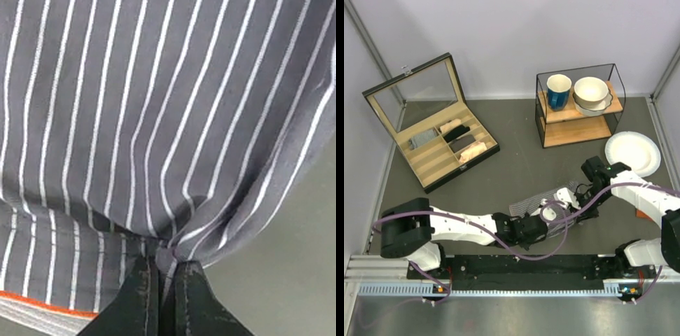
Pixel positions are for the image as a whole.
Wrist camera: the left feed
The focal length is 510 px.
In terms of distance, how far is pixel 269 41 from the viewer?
0.442ft

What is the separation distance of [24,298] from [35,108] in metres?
0.058

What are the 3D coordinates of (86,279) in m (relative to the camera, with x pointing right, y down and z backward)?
(-0.026, 0.035, -0.156)

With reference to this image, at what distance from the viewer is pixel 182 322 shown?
0.094 meters

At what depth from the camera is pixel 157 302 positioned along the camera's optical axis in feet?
0.350

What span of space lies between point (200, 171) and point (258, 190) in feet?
0.056

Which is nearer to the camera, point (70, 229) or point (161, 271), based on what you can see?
point (161, 271)

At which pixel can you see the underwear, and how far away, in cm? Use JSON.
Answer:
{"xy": [70, 60], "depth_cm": 14.1}

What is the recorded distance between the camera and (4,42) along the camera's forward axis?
0.462 feet

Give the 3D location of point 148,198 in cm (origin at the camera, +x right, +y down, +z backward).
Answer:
(-0.6, 0.9, -14.6)

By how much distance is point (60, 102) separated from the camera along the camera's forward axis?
0.144m

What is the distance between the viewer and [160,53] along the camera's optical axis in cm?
13.9

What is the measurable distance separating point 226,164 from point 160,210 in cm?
2.3

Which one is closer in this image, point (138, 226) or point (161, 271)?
point (161, 271)

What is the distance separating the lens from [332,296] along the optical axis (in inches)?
5.92

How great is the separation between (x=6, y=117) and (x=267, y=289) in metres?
0.092

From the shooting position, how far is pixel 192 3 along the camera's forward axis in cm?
13.5

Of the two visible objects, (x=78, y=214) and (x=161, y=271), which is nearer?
(x=161, y=271)
